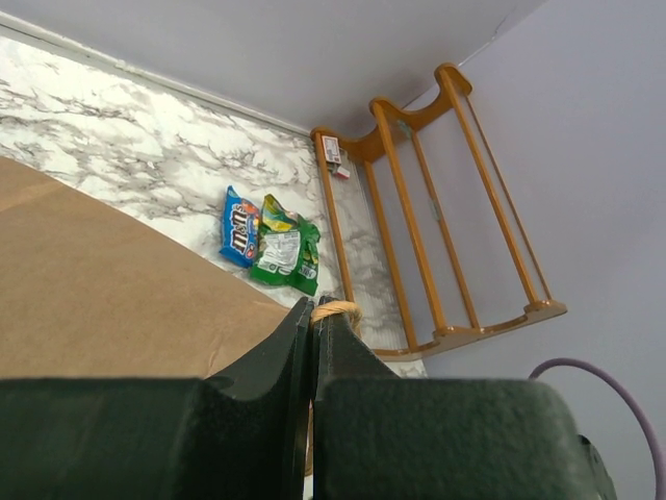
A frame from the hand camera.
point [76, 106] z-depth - 51.2 cm
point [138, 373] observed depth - 21.7 cm
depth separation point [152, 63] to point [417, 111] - 23.2 cm
